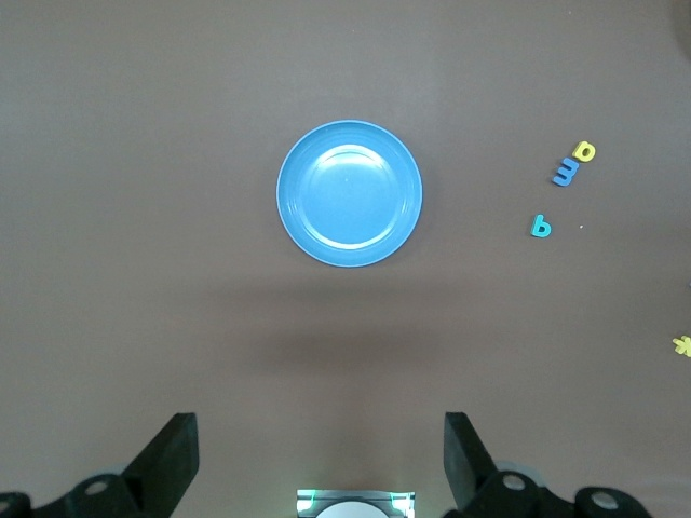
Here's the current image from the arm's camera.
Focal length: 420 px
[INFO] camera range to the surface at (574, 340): 25.0 inches
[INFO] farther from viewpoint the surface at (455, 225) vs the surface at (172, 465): the surface at (455, 225)
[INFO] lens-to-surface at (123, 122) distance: 22.5 inches
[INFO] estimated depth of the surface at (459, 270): 24.1 inches
